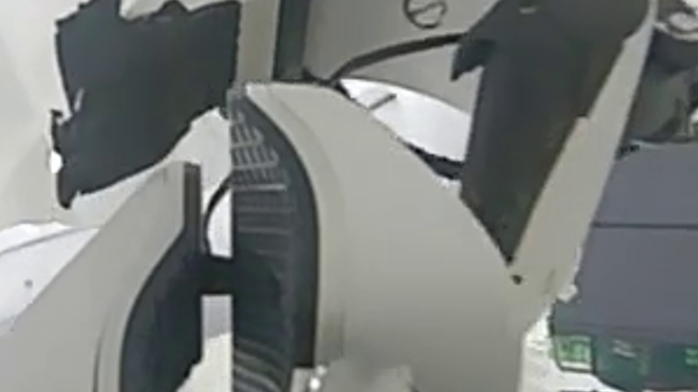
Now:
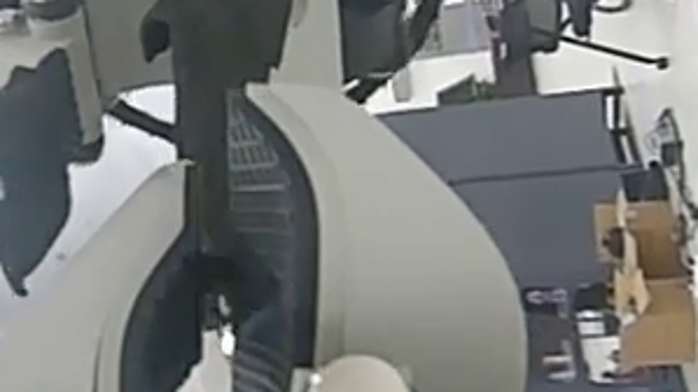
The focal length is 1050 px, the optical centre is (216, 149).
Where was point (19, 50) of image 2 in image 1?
moved
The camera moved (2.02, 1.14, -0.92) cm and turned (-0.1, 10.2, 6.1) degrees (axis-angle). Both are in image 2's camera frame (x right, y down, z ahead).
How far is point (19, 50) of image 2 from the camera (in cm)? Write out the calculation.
In image 1: it moved, so can't triangulate
Depth by eye ≈ 22.2 cm
